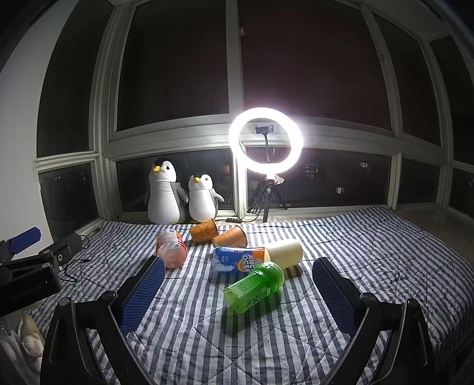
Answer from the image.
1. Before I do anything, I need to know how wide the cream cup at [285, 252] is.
Roughly 7.0 cm.
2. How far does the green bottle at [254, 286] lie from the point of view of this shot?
Maybe 31.7 cm.
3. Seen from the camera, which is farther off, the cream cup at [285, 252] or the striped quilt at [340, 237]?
The striped quilt is the more distant one.
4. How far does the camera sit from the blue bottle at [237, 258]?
It's about 41.8 cm away.
